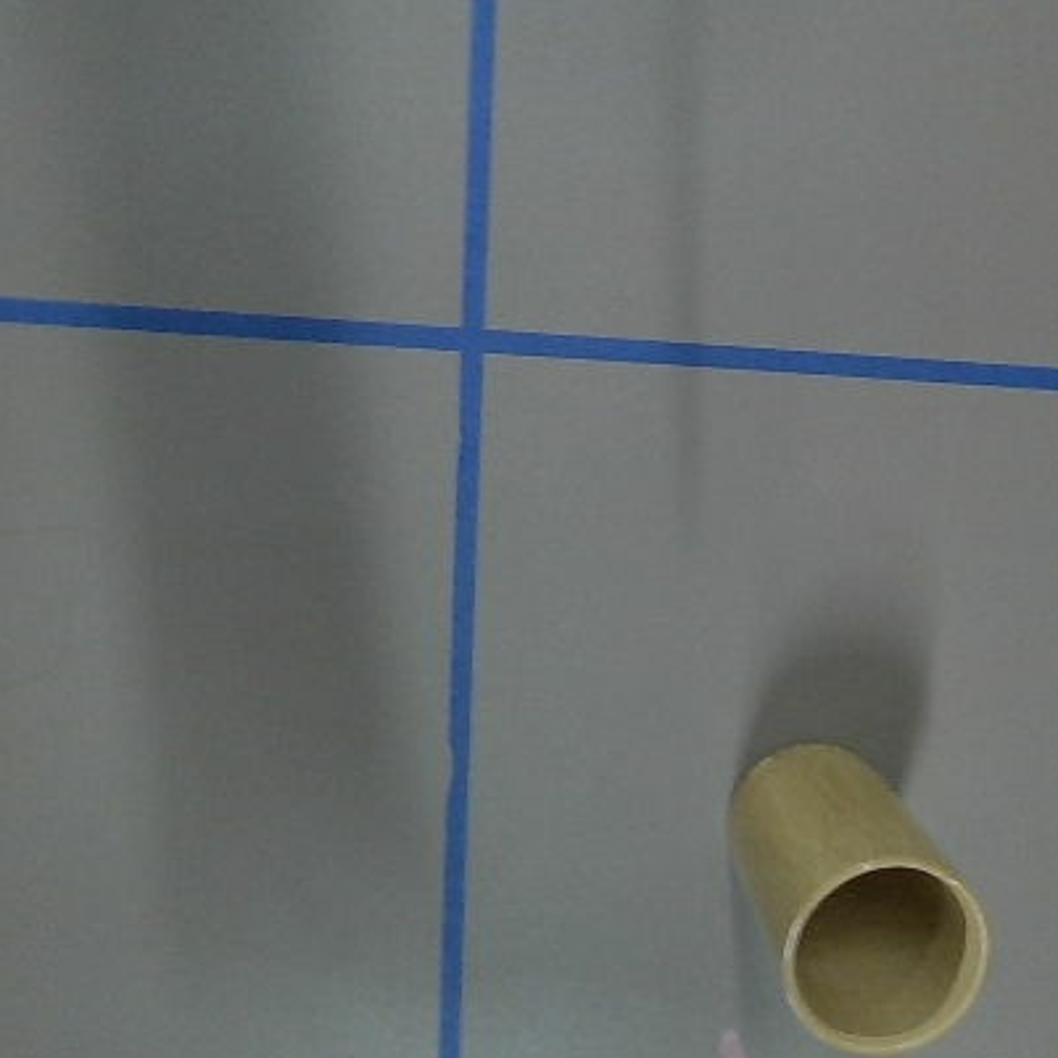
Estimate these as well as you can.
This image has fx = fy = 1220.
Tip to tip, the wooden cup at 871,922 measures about one hundred forty millimetres.
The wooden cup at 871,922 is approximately seventy-eight millimetres in width.
